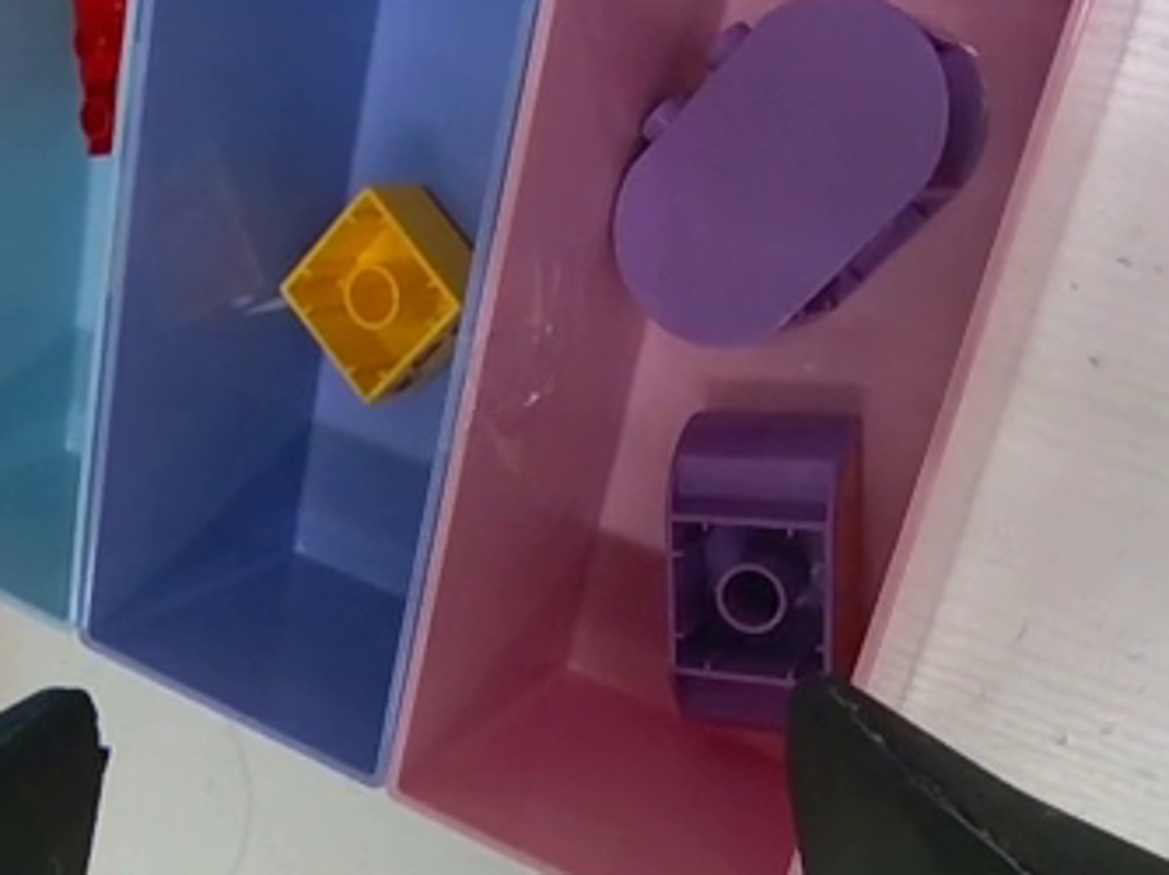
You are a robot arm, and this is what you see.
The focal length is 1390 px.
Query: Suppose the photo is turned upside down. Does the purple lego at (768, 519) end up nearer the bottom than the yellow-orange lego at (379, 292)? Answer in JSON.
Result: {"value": "no"}
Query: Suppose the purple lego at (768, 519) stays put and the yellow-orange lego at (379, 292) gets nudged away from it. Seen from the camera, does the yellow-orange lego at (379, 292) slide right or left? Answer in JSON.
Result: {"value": "left"}
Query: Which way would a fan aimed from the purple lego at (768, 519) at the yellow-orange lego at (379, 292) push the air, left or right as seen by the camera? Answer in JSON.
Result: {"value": "left"}
